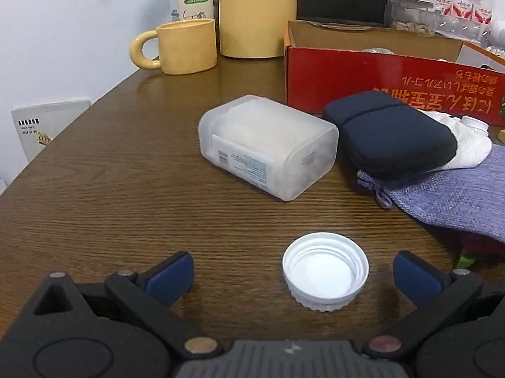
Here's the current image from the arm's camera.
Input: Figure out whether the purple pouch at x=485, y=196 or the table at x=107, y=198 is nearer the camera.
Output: The purple pouch.
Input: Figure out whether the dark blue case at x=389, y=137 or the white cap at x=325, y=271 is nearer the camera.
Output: The white cap.
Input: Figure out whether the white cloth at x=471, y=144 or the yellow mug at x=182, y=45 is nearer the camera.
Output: The white cloth.
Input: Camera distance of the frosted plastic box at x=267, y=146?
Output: ~20 cm.
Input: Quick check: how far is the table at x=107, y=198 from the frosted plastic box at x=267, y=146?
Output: ~13 cm.
